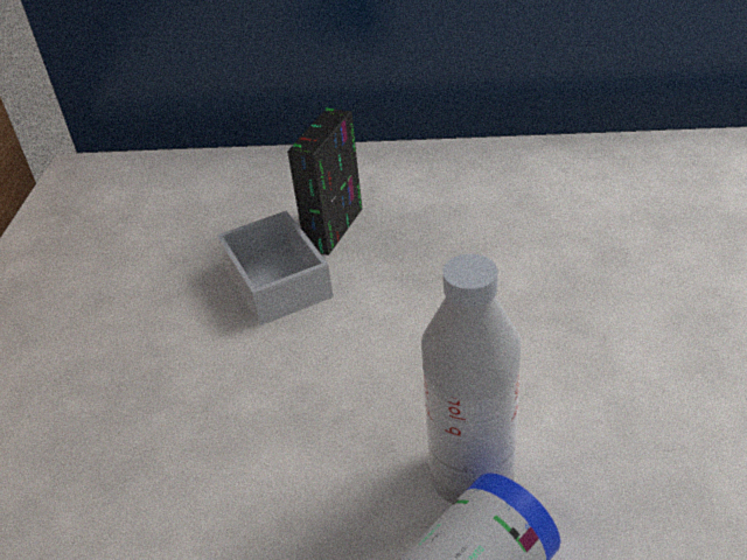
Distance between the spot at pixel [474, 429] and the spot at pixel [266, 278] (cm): 30.7
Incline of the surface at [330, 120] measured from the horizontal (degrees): 0
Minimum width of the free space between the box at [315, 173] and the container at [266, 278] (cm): 0.4
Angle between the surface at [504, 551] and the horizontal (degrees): 36
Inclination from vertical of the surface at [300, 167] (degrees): 0
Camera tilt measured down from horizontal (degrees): 40
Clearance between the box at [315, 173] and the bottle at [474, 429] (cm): 24.3
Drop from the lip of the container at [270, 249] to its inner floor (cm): 3.3
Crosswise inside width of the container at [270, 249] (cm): 6.0
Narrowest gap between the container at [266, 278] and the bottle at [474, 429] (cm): 18.8
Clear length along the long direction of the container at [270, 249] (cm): 8.5
